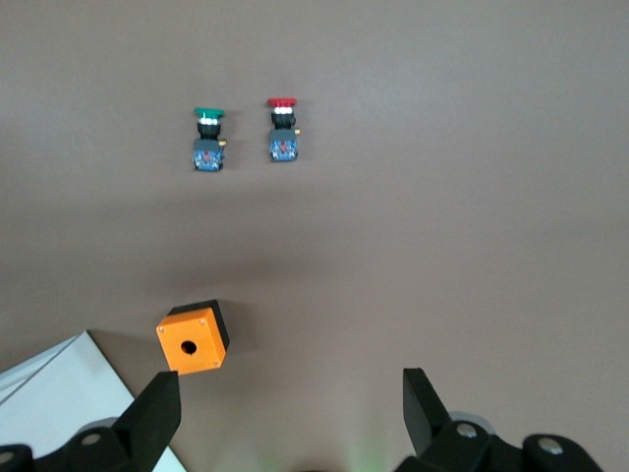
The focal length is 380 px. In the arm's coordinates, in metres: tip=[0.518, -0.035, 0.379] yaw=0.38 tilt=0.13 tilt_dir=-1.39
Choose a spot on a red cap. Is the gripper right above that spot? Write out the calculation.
Red cap: at (276, 102)
Going straight down, the gripper lands at: (313, 213)
Offset right in the picture ≈ -0.044 m
Offset up in the picture ≈ 0.147 m
Picture right, in the arm's axes = (cos(yaw), sin(yaw)) = (cos(0.38), sin(0.38)) = (0.929, 0.371)
Picture up, in the arm's axes = (-sin(yaw), cos(yaw)) = (-0.371, 0.929)
Move = offset right × picture right + offset up × picture up = -0.044 × (0.929, 0.371) + 0.147 × (-0.371, 0.929) = (-0.095, 0.120) m
Target = tip + move = (0.518, -0.035) + (-0.095, 0.120) = (0.423, 0.085) m
Distance to move = √((-0.095)² + 0.120²) = 0.153 m
Lined up (within 0.02 m)? 0.153 ≥ 0.02, so no
